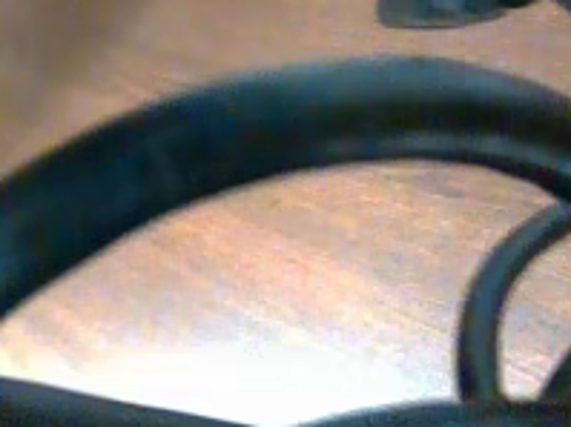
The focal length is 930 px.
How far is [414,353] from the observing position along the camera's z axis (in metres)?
0.461

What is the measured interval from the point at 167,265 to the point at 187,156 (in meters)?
0.578

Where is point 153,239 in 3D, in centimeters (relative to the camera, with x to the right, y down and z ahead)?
(-9.3, 1.8, 64.6)

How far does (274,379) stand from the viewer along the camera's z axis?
529mm

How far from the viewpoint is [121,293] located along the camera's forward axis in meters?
0.660

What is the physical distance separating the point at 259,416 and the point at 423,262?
138mm

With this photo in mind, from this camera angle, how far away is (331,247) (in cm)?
51.8

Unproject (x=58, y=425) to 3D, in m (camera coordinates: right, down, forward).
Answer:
(-0.017, 0.016, 0.067)

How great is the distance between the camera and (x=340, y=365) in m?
0.494

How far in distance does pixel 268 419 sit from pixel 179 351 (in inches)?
3.85

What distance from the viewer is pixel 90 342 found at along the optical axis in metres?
0.680

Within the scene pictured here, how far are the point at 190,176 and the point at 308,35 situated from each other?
0.521 m

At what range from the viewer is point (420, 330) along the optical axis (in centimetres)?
46.1

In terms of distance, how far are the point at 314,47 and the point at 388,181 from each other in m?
0.113

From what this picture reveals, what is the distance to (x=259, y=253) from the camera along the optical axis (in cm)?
55.9

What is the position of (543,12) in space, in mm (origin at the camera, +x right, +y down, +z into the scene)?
(117, -93, 446)

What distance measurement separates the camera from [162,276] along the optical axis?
62.7cm
